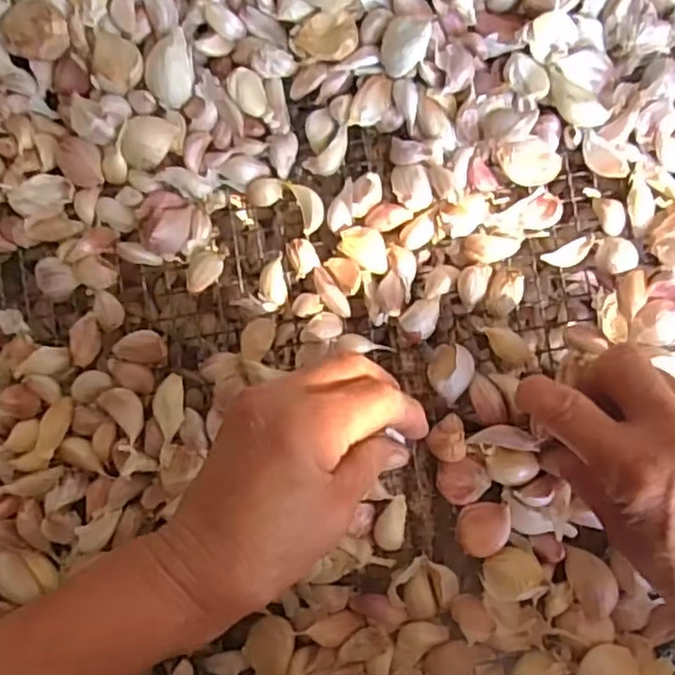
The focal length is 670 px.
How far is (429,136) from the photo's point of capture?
35.9 cm

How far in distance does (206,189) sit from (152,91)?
5.9 centimetres

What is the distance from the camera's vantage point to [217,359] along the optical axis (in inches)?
14.26

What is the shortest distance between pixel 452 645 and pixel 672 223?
243mm

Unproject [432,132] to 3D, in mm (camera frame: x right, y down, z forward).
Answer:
(50, -108, 357)

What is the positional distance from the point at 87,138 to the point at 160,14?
7.7 centimetres

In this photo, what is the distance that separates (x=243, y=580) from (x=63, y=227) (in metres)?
0.224

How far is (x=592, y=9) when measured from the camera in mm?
359

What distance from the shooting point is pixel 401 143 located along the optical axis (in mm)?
357

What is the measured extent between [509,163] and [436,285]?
74 millimetres

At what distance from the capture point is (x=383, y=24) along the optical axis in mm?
359

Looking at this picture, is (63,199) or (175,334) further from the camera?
(175,334)

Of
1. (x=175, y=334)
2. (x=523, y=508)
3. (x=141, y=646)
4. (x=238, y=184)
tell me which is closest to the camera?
(x=141, y=646)

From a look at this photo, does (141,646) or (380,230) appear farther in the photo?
(380,230)

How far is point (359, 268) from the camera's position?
1.182 ft

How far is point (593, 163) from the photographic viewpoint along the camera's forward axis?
0.356 meters

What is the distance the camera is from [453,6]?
344mm

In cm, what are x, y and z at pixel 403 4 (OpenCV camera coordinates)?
(3.4, -17.2, 35.5)

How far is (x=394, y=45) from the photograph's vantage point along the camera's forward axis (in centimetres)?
35.5

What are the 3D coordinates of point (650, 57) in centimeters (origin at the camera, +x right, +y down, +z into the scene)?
(16.8, -15.0, 36.1)

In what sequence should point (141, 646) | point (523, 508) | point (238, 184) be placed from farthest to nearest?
point (238, 184), point (523, 508), point (141, 646)

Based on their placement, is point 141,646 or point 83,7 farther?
point 83,7

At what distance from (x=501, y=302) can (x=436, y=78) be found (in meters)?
0.121
